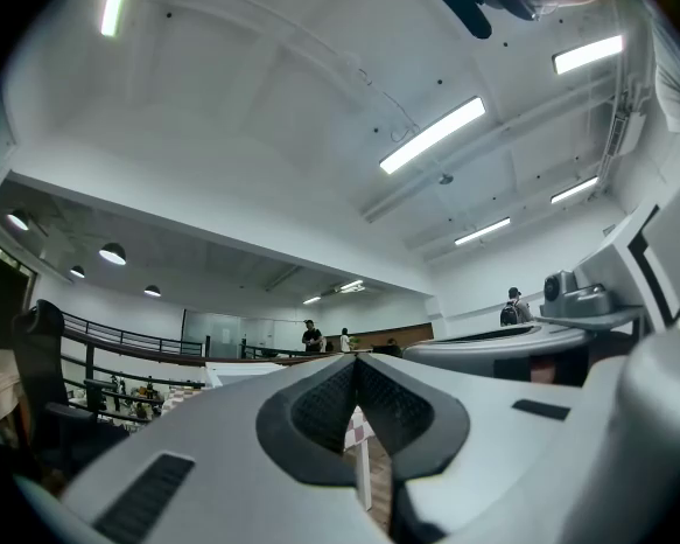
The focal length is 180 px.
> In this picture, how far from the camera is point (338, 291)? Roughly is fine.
5.9 m
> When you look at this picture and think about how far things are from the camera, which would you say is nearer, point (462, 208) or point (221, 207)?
point (221, 207)
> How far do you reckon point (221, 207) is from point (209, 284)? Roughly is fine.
4.4 m
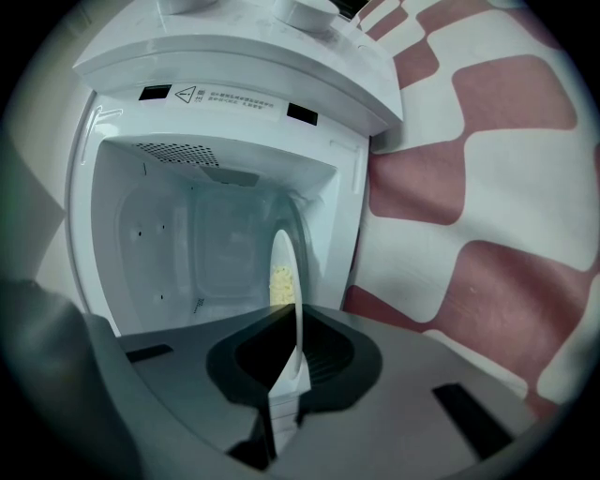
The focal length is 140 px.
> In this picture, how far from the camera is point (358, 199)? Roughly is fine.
0.1 m
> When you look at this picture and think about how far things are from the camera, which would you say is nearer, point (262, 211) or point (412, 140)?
point (412, 140)
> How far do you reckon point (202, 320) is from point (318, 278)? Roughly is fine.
0.3 m
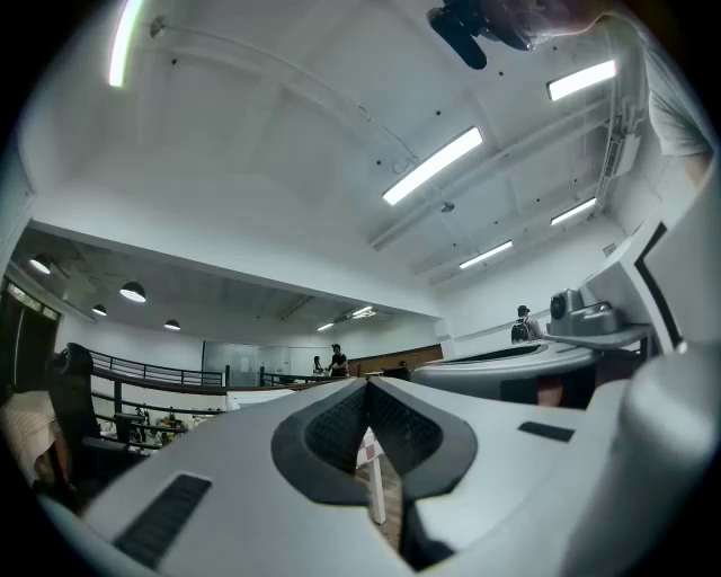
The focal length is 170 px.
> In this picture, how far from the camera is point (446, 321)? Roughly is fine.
4.8 m
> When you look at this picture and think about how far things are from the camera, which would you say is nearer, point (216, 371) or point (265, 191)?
point (265, 191)
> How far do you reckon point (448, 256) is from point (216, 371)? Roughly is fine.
7.7 m
